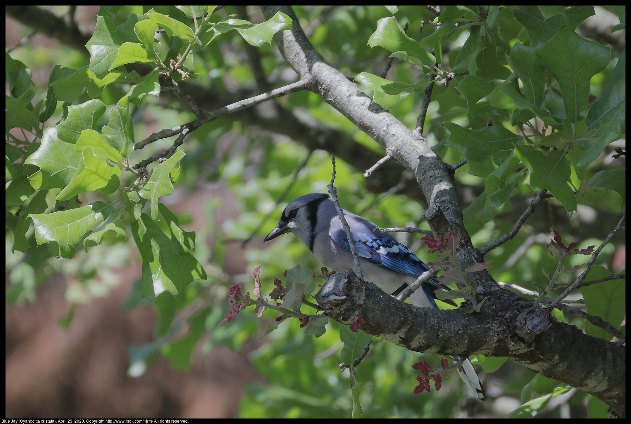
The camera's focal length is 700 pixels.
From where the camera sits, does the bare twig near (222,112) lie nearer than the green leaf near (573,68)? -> no
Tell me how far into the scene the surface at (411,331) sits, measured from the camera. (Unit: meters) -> approx. 0.579 meters
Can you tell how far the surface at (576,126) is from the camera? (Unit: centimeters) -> approx. 60.4 centimeters
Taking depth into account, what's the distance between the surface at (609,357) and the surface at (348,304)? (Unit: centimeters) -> approx. 25.5 centimeters
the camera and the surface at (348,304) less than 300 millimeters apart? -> no
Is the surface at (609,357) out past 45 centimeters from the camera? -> yes
